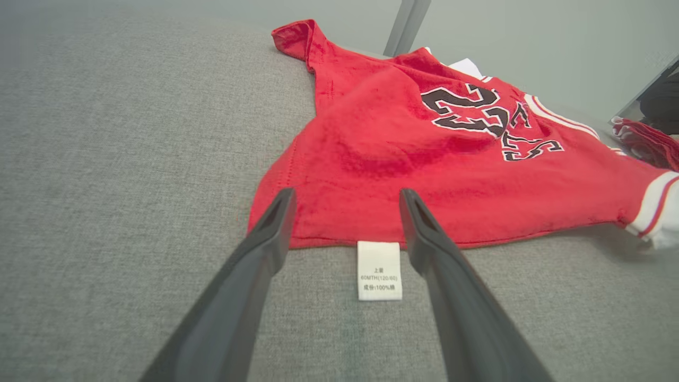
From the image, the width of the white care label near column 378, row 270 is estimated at 1 in.
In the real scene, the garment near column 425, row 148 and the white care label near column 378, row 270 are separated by 4 in, point to point.
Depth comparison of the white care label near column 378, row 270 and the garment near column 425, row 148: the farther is the garment.
